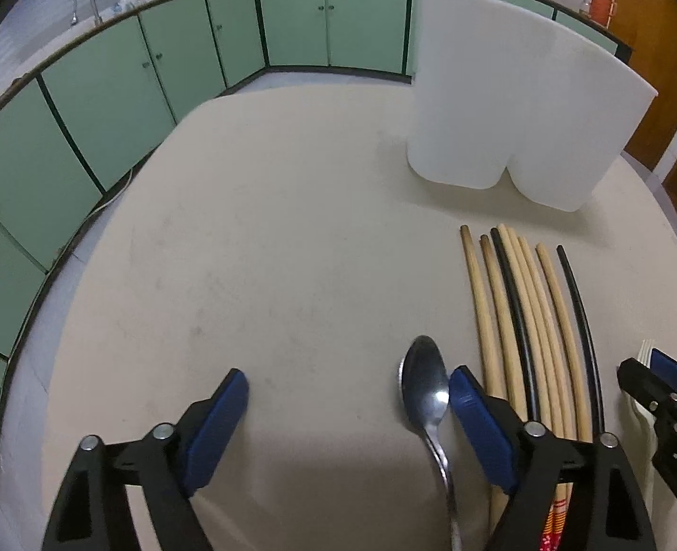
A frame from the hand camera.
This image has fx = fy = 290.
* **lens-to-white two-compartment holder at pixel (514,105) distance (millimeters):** 113
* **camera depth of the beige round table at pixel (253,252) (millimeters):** 150
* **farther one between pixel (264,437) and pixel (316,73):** pixel (316,73)
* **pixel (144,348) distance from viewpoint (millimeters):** 124
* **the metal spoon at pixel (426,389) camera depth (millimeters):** 103
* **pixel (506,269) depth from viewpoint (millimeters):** 137
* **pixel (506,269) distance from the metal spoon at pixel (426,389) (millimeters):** 81
